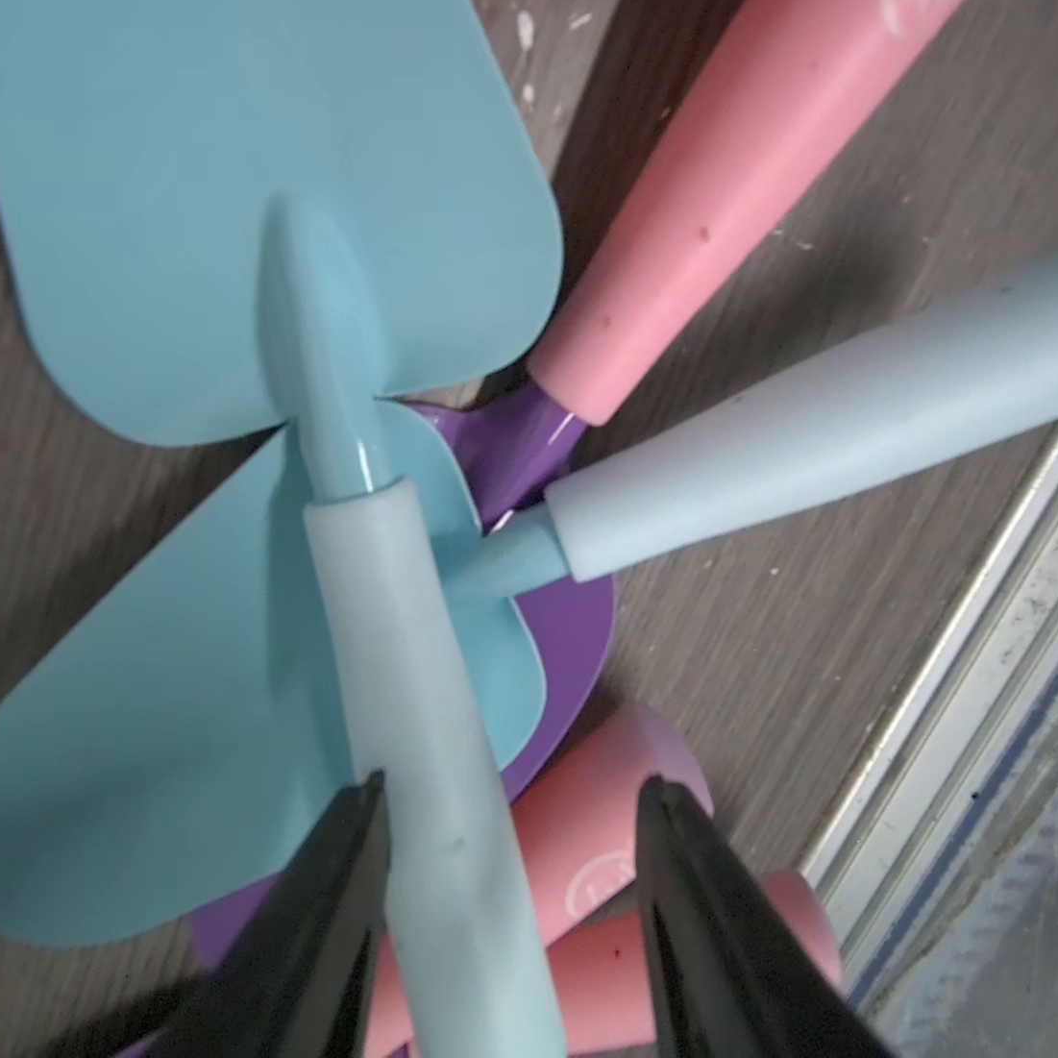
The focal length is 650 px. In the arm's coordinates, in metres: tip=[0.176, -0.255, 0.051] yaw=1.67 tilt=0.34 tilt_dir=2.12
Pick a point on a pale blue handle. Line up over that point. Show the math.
Pale blue handle: pixel (438, 752)
Going straight down, the gripper lands at: (500, 824)
Offset right in the image ≈ -0.009 m
Offset up in the image ≈ 0.015 m
Image right, in the arm's axes = (cos(yaw), sin(yaw)) = (cos(1.67), sin(1.67)) = (-0.099, 0.995)
Image up, in the arm's axes = (-sin(yaw), cos(yaw)) = (-0.995, -0.099)
Move = offset right × image right + offset up × image up = -0.009 × (-0.099, 0.995) + 0.015 × (-0.995, -0.099) = (-0.014, -0.010) m
New position = tip + move = (0.176, -0.255) + (-0.014, -0.010) = (0.162, -0.265) m
Distance to move = √((-0.014)² + (-0.010)²) = 0.017 m
Lined up before the move (within 0.02 m)? 0.017 < 0.02, so yes
